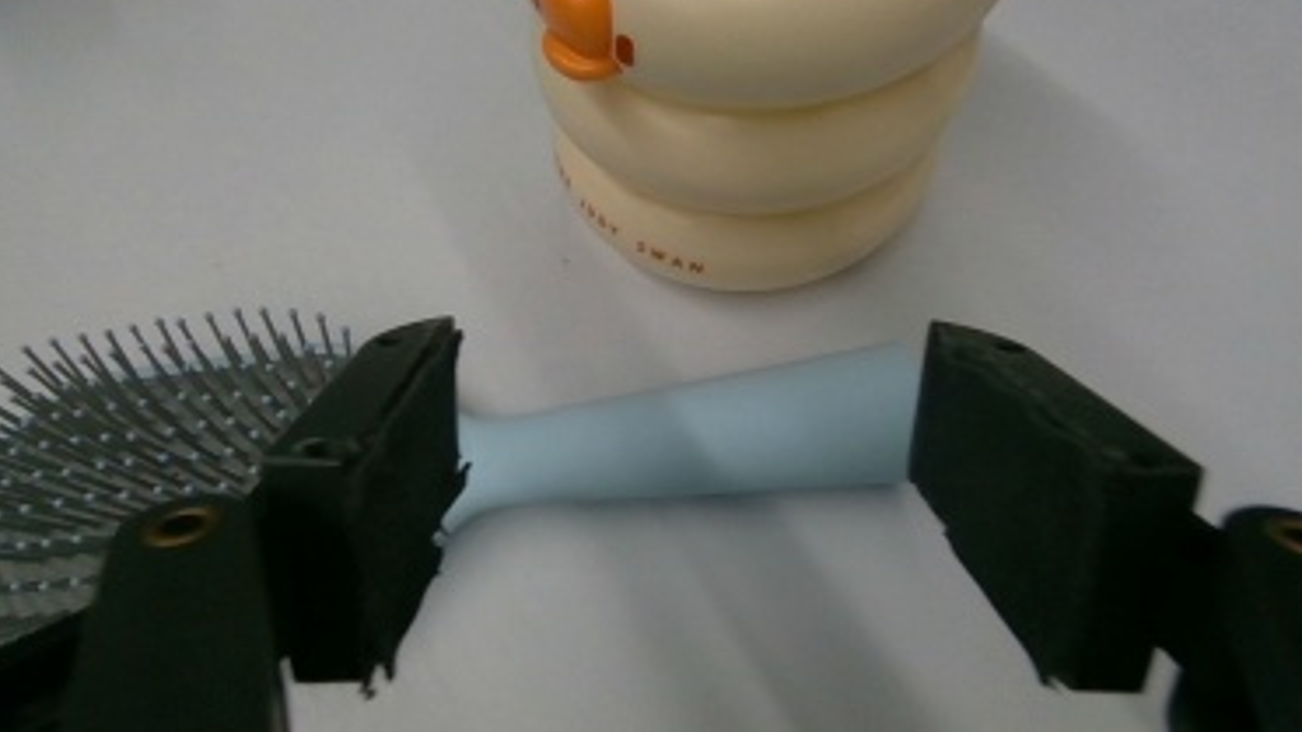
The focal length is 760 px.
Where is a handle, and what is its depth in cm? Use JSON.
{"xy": [789, 425], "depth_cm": 16.2}
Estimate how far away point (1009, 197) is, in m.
0.211
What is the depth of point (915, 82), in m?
0.147
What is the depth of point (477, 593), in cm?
17.2
